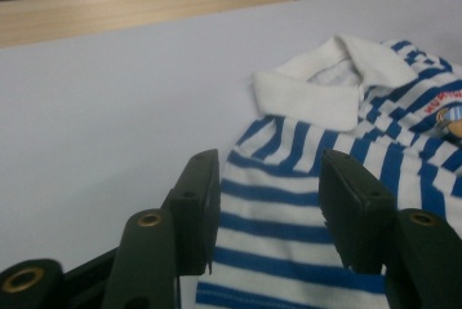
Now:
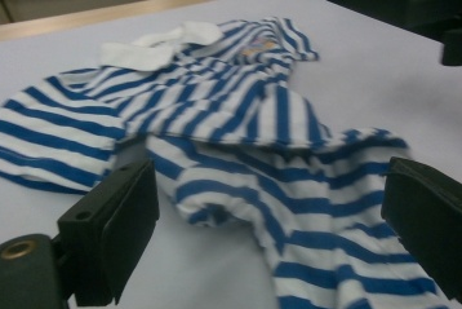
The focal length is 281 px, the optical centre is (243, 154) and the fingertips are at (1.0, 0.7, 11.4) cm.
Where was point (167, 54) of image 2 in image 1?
[353, 105]
